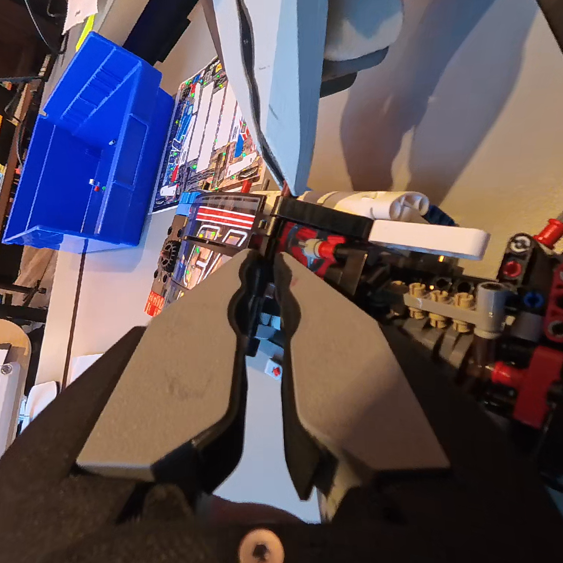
What's the depth of the surface at (145, 4) in this frame, in inches? -> Estimated at 17.9 in.
What's the camera's distance to the surface at (424, 556), in inches? -> Close to 2.0 in.
Compute the depth of the surface at (201, 333) in camera coordinates. Answer in inches. -> Looks like 3.6 in.
For the surface at (164, 381) and the surface at (448, 321), whose distance to the camera is larger? -> The surface at (448, 321), it's more distant.
